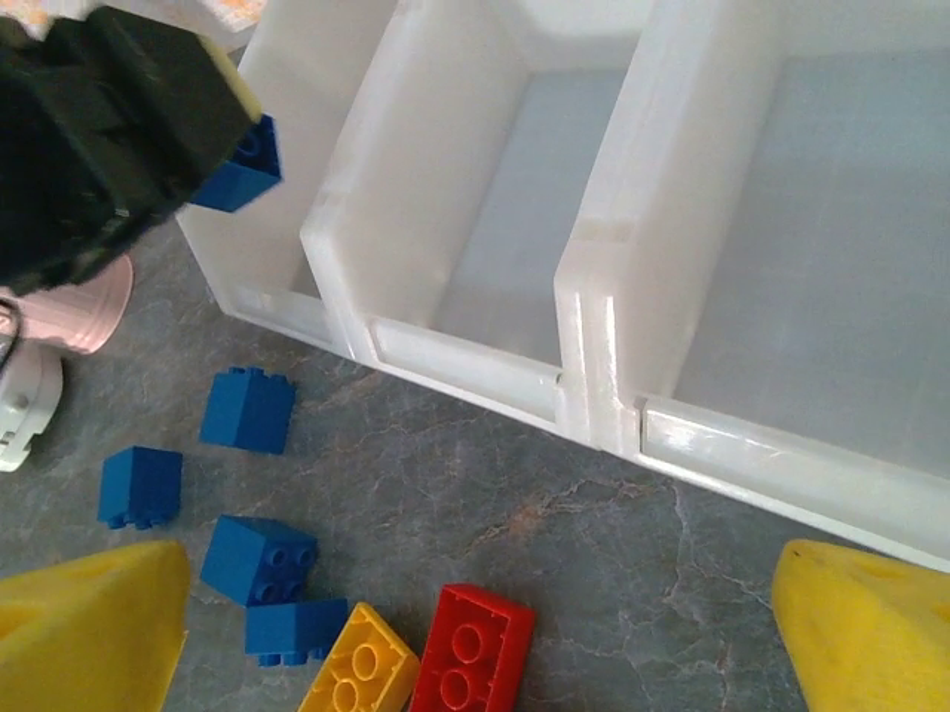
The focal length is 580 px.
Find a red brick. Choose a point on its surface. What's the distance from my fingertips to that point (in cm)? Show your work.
Where the fingertips would meet: at (483, 569), depth ≈ 9.3 cm
Red brick: at (468, 653), depth ≈ 21.0 cm
Forward = object depth - fingertip depth = 21.0 - 9.3 = 11.7 cm
Right of the fingertips ≈ -0.5 cm
Down from the fingertips ≈ 7.5 cm
Total distance = sqrt(forward^2 + right^2 + down^2) = sqrt(11.7^2 + (-0.5)^2 + 7.5^2) = 13.9 cm
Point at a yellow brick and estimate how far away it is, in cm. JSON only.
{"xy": [356, 675], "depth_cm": 22.9}
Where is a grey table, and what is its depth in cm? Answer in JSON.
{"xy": [624, 549], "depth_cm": 21.1}
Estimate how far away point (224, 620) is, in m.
0.306
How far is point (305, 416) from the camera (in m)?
0.319
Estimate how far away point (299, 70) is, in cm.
32.5
